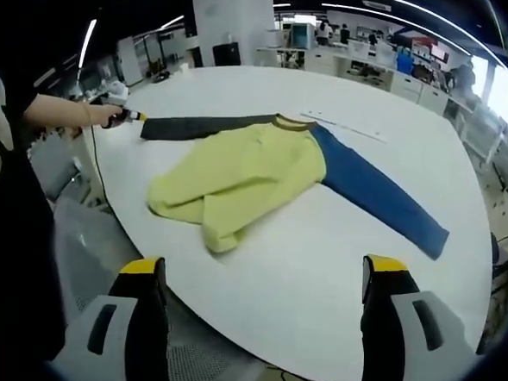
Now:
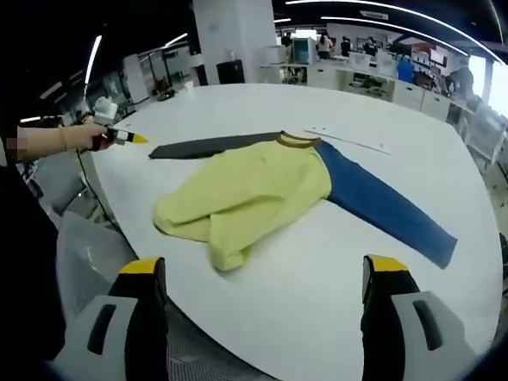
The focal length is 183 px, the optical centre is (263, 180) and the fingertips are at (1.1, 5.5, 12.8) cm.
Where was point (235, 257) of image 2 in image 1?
[229, 238]
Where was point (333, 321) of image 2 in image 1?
[327, 308]
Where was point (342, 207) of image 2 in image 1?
[336, 191]
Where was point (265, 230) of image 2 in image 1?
[259, 213]
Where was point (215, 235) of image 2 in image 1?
[208, 217]
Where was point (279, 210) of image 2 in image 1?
[273, 193]
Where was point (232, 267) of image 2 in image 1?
[225, 249]
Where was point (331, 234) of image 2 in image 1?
[325, 218]
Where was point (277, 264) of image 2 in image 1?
[271, 246]
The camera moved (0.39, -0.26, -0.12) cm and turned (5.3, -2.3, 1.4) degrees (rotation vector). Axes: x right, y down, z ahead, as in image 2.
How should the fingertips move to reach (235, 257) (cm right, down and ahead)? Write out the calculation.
Match in image 1: (229, 238)
Lens distortion: small
Without the rotation = (229, 238) rotated by (-5.3, 2.3, -1.4) degrees = (237, 258)
Shift in x = 237 − 235 = 2 px, too small to triangulate
Estimated depth ≈ 25.6 cm
Right of the camera ≈ -4.2 cm
Down from the camera ≈ 11.6 cm
From the fingertips = (right, down, depth) − fingertips = (-4.2, 11.6, 25.6) − (1.1, 5.5, 12.8) = (-5.3, 6.1, 12.8) cm
If I closed now, would that point be between the fingertips? no
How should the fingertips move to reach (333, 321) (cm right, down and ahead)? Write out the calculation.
Match in image 1: (327, 308)
Lens distortion: too large to triangulate
Estimated depth ≈ 17.8 cm
Right of the camera ≈ 9.4 cm
Down from the camera ≈ 19.0 cm
From the fingertips = (right, down, depth) − fingertips = (9.4, 19.0, 17.8) − (1.1, 5.5, 12.8) = (8.3, 13.5, 5.0) cm
If I closed now, would that point be between the fingertips? no
